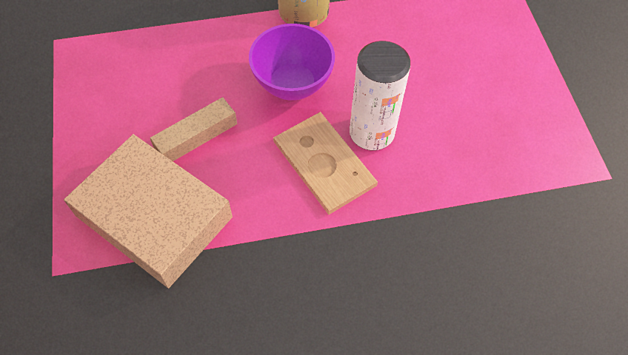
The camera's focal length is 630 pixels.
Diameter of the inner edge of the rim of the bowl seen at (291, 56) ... 92 mm
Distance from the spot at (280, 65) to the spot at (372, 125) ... 163 mm
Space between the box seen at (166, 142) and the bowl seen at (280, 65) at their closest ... 42 mm
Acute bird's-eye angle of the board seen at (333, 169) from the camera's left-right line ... 56°
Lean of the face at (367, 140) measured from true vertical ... 0°
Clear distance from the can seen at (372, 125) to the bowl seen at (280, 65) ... 41 mm
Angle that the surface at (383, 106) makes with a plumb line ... 0°
